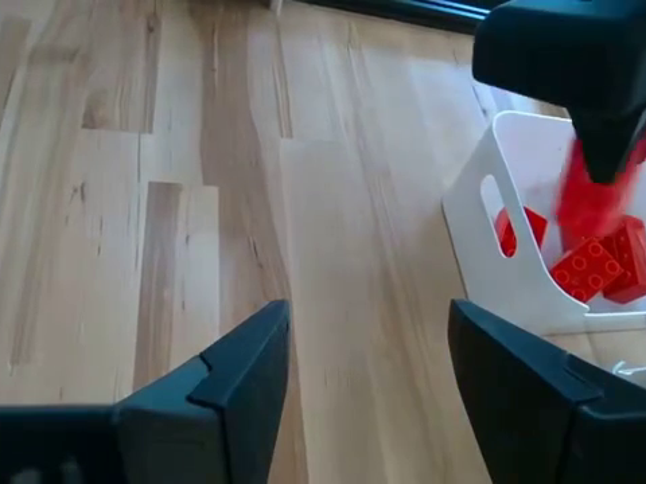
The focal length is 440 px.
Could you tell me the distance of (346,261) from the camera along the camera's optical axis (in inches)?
11.71

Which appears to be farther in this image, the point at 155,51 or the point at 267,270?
the point at 155,51

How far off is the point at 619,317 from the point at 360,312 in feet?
0.552

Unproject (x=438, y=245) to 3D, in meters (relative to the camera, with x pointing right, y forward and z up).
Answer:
(0.087, 0.327, -0.003)

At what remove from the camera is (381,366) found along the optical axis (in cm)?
26.8

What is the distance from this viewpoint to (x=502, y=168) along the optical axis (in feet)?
0.887

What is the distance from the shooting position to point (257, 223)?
291 millimetres

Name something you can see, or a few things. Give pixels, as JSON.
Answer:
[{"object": "held block", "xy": [594, 188]}]

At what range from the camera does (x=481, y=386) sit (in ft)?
0.282

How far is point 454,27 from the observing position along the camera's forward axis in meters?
0.470

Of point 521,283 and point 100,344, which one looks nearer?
point 100,344

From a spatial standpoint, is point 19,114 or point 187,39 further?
point 187,39

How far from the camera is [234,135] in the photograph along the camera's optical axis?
1.056 ft

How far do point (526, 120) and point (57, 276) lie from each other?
1.022 feet

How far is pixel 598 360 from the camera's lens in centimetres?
31.4

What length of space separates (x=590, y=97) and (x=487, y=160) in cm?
12.0

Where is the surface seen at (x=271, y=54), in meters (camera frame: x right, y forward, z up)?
(-0.044, 0.375, 0.161)

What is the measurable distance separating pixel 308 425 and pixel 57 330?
5.60 inches
